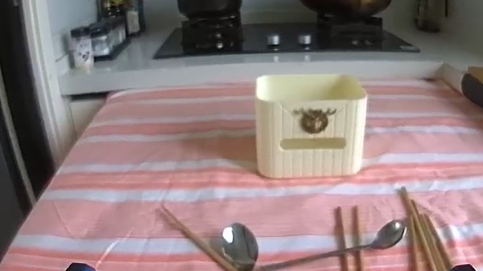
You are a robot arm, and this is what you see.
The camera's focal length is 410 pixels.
Before I do anything, I need to know how wide the cream utensil box at pixel column 308, row 118 is. Answer in a sentence. -> Edge to edge, the cream utensil box at pixel column 308, row 118 spans 15.7 cm.
Which has more distance from the camera: the stove at pixel column 221, row 36 or the large spoon at pixel column 392, row 231? Answer in a sentence. -> Ranking the large spoon at pixel column 392, row 231 and the stove at pixel column 221, row 36 by depth, the farther comes out as the stove.
the depth at the cream utensil box at pixel column 308, row 118? Answer in a sentence. -> The depth of the cream utensil box at pixel column 308, row 118 is 56.7 cm.
